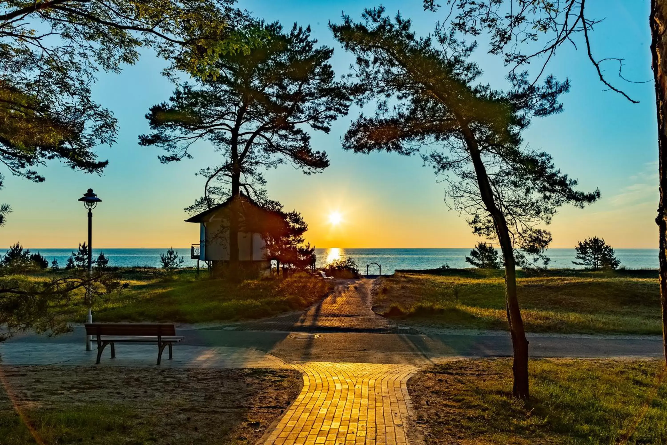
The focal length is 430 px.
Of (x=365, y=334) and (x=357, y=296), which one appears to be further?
(x=357, y=296)

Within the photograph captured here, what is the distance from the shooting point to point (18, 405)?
223 inches

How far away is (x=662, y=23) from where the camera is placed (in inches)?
105

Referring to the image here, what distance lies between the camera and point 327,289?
2658 centimetres

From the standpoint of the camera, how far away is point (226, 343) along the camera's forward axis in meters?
11.1

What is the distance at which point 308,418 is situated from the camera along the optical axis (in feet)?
17.6

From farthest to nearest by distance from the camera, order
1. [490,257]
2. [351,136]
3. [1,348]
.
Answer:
[490,257], [1,348], [351,136]

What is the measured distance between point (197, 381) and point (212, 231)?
28.1m

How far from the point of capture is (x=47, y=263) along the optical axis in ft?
87.7

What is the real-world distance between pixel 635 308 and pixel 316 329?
51.7 feet

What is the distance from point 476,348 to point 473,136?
5951 mm

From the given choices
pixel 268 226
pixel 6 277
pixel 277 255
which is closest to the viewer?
pixel 6 277

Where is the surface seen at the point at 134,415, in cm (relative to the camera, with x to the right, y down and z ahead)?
(-249, 242, 543)

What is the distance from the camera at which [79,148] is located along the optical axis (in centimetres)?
695

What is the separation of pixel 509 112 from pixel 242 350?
7.63 meters

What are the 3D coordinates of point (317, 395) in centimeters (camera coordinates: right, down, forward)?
(-24, 256, 641)

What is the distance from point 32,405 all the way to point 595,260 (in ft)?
166

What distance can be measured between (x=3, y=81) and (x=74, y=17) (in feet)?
4.49

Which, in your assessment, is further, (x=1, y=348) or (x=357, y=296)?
(x=357, y=296)

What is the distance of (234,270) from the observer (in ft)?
87.8

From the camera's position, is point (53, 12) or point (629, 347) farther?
point (629, 347)

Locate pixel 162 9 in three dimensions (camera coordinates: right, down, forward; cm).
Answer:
(-243, -302, 615)

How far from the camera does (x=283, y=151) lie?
2456 centimetres
